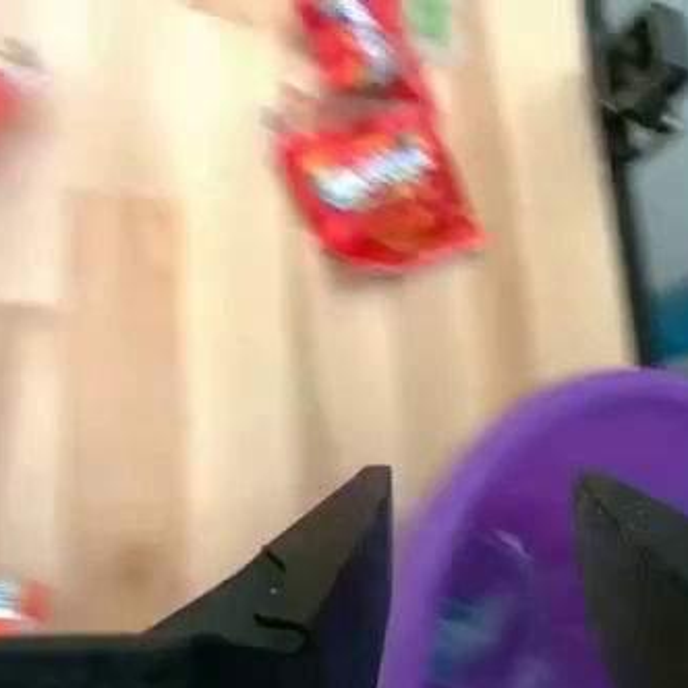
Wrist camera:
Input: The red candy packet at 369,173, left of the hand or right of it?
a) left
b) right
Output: a) left
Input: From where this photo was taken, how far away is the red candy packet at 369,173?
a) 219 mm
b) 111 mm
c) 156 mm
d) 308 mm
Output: d) 308 mm
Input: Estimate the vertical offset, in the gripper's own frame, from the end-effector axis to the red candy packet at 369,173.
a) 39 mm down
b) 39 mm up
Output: b) 39 mm up
